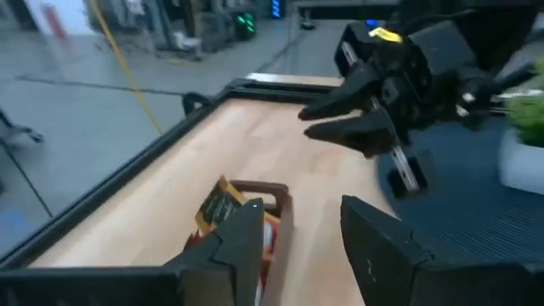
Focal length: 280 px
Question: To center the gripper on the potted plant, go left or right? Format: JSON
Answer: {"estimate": "right"}

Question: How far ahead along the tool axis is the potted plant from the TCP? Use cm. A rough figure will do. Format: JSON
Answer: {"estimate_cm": 20}

